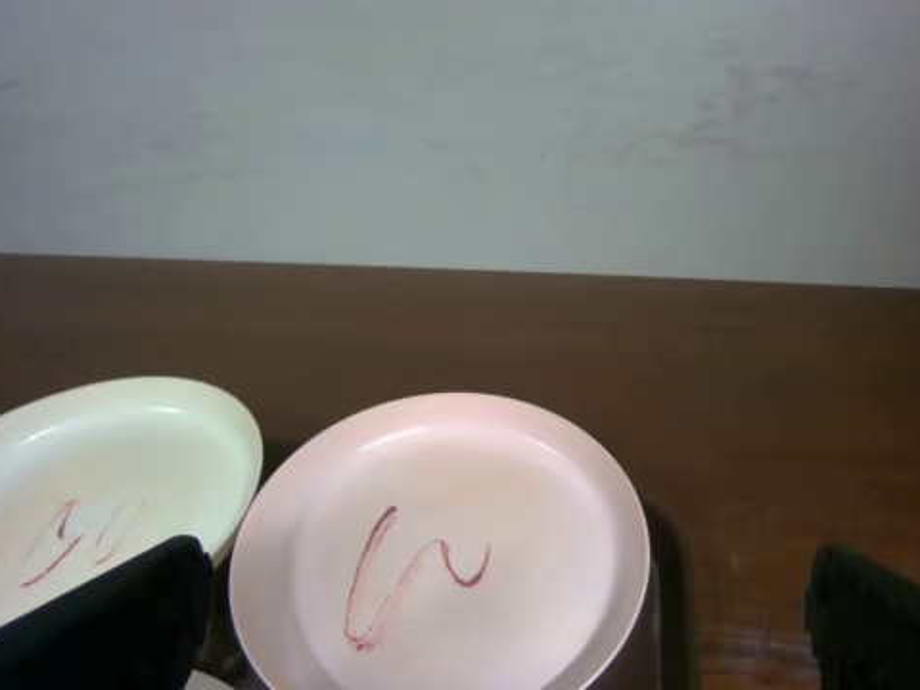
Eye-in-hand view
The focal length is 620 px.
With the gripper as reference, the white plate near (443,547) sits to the left.
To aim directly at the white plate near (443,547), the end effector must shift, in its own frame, down.
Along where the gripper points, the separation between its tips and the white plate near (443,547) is 0.15 m.
